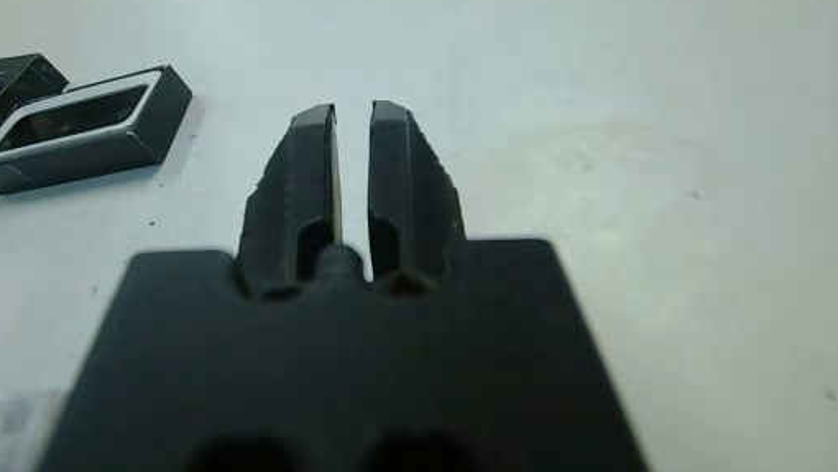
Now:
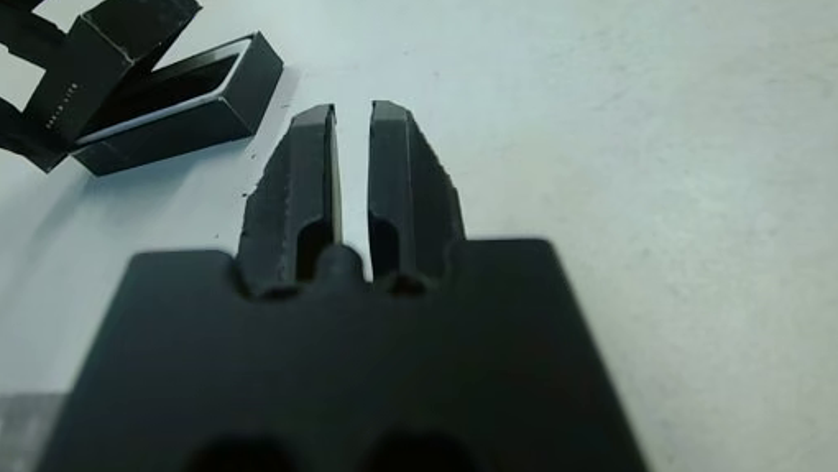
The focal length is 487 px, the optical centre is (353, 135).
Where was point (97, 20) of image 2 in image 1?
moved
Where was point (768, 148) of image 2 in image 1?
[553, 211]
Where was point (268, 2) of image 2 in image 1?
[178, 19]
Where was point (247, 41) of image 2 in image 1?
[156, 73]
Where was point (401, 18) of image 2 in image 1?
[302, 58]
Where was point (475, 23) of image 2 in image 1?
[363, 74]
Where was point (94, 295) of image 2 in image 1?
[2, 319]
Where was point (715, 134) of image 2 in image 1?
[522, 196]
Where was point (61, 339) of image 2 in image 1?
out of view
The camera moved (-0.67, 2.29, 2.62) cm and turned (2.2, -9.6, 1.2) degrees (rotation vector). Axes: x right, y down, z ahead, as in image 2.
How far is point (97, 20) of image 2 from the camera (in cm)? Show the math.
Same point in image 1: it moved, so can't triangulate
Depth ≈ 20.0 cm
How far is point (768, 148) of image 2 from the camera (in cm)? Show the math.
Same point in image 1: (553, 211)
Lens distortion: small
With the camera's turn undone = (553, 211) rotated by (-2.2, 9.6, -1.2) degrees = (660, 233)
Shift in x = 660 - 768 = -108 px
Pixels from centre = 660 - 353 = 307 px
Depth = (focal length × move right - pixels from centre × move ahead) / shift = (487 × (-0.67) - 307 × 2.62) / (-108) = (-326.29 - 804.34) / (-108) = -1130.63 / (-108) = 10.5 cm
